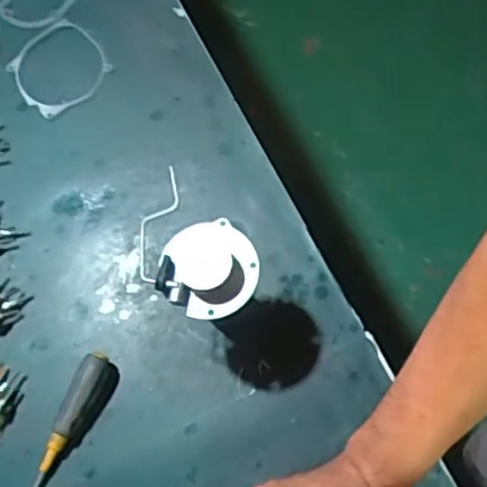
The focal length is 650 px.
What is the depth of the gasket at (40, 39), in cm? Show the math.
Edges: (19, 93), (100, 45)
Physical size ≈ 12.0 cm
Apparent size = √((100 - 19)² + (93 - 45)²) = 94 px
Distance from the camera = focal length × physical size / apparent size = 650 × 12.0 / 94 = 83.0 cm
